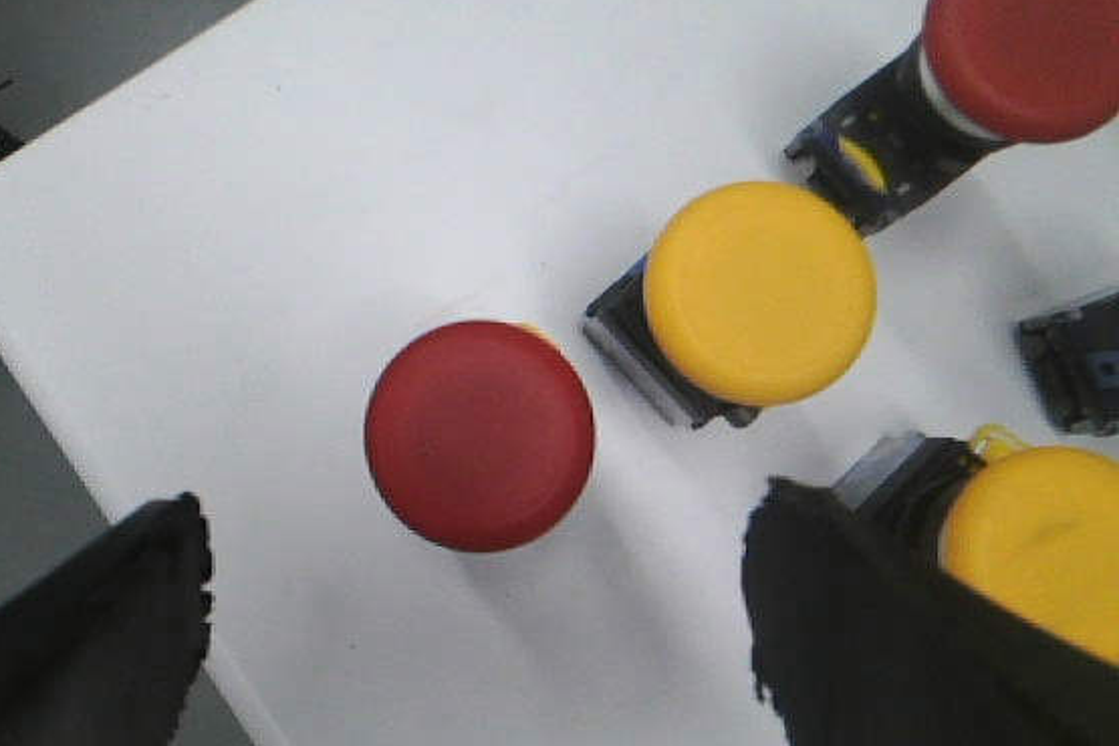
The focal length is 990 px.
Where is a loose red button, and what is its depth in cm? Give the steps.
Position in the image: (478, 434)
Edge pixels: (363, 436), (595, 436)
Size in pixels = 595 − 363 = 232 px
True size ≈ 3.8 cm
Depth = focal length × true size / size in pixels = 990 × 3.8 / 232 = 16.2 cm
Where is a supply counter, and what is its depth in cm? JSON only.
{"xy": [434, 134], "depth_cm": 24.5}
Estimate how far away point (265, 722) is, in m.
0.226
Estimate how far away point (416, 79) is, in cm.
24.7
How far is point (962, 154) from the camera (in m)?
0.192
